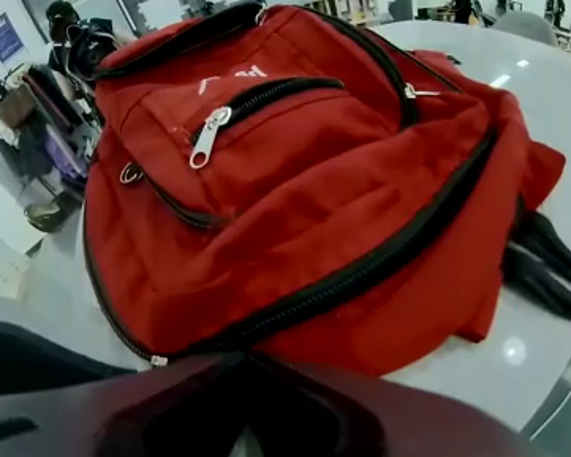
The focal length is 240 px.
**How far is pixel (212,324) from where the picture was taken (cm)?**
9.7 cm.

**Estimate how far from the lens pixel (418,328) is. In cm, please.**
8.5 cm.

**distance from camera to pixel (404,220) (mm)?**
114 mm.

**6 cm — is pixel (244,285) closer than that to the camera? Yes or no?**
No.

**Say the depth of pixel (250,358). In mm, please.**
99 mm.

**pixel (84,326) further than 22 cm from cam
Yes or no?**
No.

